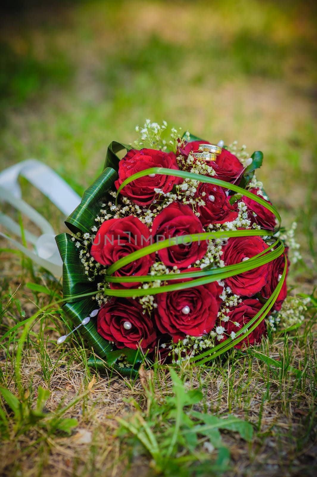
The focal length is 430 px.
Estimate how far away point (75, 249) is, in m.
0.392
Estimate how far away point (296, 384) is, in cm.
39.1
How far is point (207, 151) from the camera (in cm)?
39.9
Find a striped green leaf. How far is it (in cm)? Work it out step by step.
Position in the image: (92, 202)
Opposite edges: (73, 232), (113, 169)
Apparent size = √((113 - 73)² + (232 - 169)²) = 75 px
Actual size ≈ 6.9 cm
Distance = focal length × actual size / apparent size = 430 × 6.9 / 75 = 39.6 cm
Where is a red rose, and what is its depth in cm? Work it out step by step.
Position in the image: (122, 246)
Opposite edges: (110, 219), (138, 284)
Apparent size = √((138 - 110)² + (284 - 219)²) = 71 px
Actual size ≈ 5.9 cm
Distance = focal length × actual size / apparent size = 430 × 5.9 / 71 = 35.7 cm
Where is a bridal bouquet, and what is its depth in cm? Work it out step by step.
Position in the image: (172, 252)
Opposite edges: (123, 372), (220, 142)
Apparent size = √((220 - 123)² + (372 - 142)²) = 250 px
Actual size ≈ 22.2 cm
Distance = focal length × actual size / apparent size = 430 × 22.2 / 250 = 38.2 cm
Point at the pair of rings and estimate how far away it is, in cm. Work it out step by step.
Position in the image: (207, 152)
Opposite edges: (190, 154), (221, 150)
Apparent size = √((221 - 190)² + (154 - 150)²) = 31 px
Actual size ≈ 2.9 cm
Distance = focal length × actual size / apparent size = 430 × 2.9 / 31 = 40.2 cm
